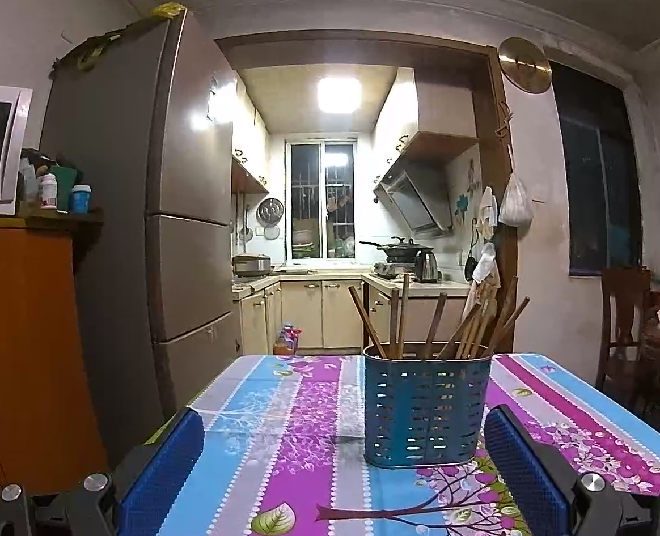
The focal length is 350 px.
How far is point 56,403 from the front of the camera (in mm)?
646

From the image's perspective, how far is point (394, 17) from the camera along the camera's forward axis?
1.483m

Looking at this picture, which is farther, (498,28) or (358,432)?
(498,28)

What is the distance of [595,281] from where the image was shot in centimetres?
154.7

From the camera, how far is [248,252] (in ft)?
11.864

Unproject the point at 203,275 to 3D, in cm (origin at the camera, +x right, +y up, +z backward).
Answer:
(-42.6, -1.8, -113.0)

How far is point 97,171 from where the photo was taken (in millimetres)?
869

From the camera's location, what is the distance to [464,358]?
0.393 meters

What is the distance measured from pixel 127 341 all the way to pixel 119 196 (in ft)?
1.370

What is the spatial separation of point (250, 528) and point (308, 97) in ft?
9.944

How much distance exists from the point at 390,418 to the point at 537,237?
154.4cm

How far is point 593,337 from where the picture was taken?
1.558 m

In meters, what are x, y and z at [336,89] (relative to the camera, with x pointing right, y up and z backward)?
(0.043, 1.475, -2.608)

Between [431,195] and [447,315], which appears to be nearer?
[447,315]

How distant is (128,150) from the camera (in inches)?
33.86

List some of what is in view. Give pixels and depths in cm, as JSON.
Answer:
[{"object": "blue perforated utensil holder", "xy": [425, 411], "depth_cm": 35.7}, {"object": "tabletop", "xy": [286, 487], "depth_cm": 33.2}, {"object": "tall grey refrigerator", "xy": [173, 238], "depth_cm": 92.8}]

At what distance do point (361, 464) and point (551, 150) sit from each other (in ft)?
6.011

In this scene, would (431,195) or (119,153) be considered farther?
(431,195)
